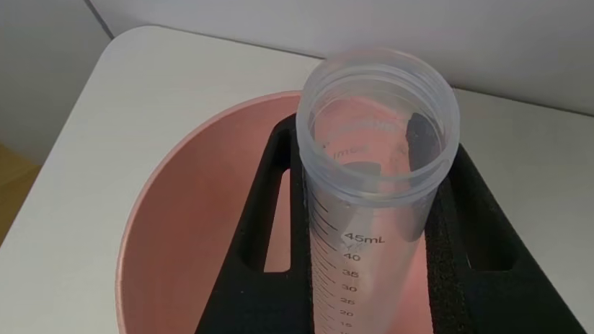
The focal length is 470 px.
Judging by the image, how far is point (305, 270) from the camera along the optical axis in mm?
81

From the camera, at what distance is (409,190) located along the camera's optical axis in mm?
92

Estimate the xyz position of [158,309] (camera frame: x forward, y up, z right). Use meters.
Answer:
(0.198, -0.059, -0.056)

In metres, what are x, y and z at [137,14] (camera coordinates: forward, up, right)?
(0.308, 0.101, -0.105)

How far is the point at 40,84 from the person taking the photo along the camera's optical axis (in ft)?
1.56

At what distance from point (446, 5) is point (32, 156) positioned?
0.81 metres

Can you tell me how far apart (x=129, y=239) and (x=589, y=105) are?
10.56 inches

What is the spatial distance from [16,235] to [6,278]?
2.4 cm

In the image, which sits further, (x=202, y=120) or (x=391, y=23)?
(x=202, y=120)

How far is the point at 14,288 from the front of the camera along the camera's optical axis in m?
0.26

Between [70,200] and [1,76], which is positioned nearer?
[70,200]

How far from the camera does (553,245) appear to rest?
0.25 metres

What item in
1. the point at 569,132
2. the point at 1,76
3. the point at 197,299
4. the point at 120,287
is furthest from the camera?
the point at 1,76

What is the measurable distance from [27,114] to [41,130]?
0.06 meters

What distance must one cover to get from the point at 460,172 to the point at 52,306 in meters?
0.24

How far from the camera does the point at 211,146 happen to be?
0.21m

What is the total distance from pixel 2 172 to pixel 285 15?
1075mm

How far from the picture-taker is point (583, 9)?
20.6cm

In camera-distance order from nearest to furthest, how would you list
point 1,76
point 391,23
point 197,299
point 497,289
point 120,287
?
point 497,289 < point 120,287 < point 197,299 < point 391,23 < point 1,76

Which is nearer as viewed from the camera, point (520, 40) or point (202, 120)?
point (520, 40)

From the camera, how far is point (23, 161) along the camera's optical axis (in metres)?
1.11

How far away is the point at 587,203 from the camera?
0.26 m

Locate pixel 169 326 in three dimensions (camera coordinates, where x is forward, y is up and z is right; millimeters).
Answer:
(201, -67, -53)
